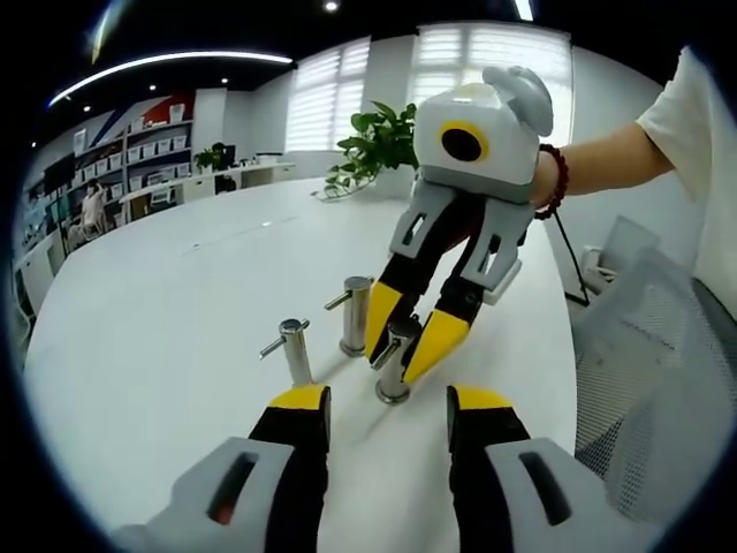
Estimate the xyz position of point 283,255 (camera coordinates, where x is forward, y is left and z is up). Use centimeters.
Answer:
(34.6, 15.4, 4.0)

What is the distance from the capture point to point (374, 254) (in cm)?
38.1

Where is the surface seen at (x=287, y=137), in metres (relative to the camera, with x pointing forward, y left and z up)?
(3.519, 1.735, 2.550)

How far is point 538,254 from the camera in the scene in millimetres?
502

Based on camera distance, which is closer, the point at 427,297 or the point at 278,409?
the point at 278,409

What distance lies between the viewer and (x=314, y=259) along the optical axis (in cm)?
34.3

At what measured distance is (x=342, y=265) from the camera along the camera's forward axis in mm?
336

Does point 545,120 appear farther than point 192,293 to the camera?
No

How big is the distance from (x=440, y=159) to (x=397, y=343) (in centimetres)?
10.9

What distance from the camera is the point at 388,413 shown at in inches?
5.88

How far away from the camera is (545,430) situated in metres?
0.130

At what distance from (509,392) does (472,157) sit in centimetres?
17.6

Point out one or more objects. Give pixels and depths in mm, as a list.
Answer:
- cotter pin [385,355]: 129 mm

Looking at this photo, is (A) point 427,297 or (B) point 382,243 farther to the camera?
(B) point 382,243

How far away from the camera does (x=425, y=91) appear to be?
2037 millimetres

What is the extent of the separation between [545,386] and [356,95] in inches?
139.87

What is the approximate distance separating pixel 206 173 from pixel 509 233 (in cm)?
355.3

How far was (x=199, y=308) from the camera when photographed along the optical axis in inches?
8.38
